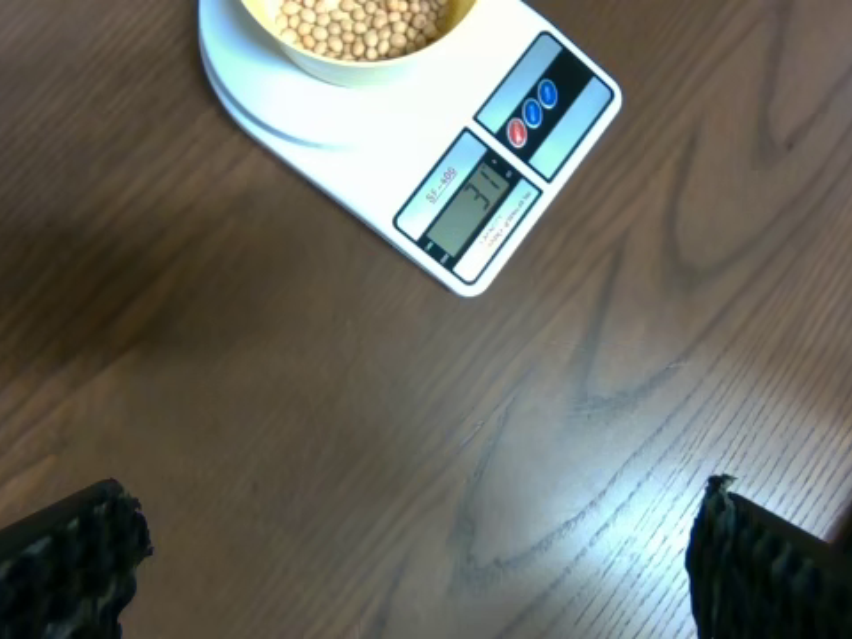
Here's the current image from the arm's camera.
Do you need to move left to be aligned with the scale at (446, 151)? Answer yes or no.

No

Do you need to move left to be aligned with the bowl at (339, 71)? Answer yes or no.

Yes

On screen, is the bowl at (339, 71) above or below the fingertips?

Above

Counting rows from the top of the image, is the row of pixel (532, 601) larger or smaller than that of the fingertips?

Larger

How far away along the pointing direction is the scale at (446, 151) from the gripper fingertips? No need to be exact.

About 245 millimetres

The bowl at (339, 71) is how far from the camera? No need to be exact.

About 261 millimetres

